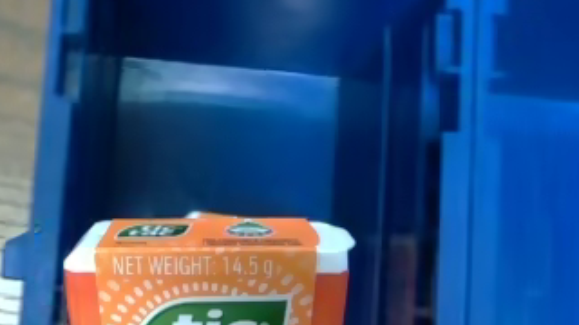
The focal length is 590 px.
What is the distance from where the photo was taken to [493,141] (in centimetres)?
23.4

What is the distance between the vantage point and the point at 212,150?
0.21 m

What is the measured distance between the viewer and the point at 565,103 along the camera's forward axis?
0.24m

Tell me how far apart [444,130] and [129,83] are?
0.365 ft

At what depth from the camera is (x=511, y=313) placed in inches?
8.87

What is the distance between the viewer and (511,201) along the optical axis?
9.16 inches

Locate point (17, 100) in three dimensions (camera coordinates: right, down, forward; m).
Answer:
(-0.097, -0.023, 0.199)

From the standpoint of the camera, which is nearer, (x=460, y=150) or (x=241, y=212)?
(x=460, y=150)

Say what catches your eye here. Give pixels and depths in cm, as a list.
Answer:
- blue tray (447,143): 14.4 cm

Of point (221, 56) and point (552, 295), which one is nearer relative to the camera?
point (221, 56)

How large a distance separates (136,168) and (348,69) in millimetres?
81

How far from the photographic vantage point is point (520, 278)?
22.8cm

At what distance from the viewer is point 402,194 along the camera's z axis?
15.9 cm

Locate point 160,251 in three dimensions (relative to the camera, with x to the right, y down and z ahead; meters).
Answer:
(-0.016, 0.011, 0.070)

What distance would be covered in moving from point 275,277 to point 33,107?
0.16 m

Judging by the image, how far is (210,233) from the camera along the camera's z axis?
76 mm

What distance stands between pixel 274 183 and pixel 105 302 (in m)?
0.14
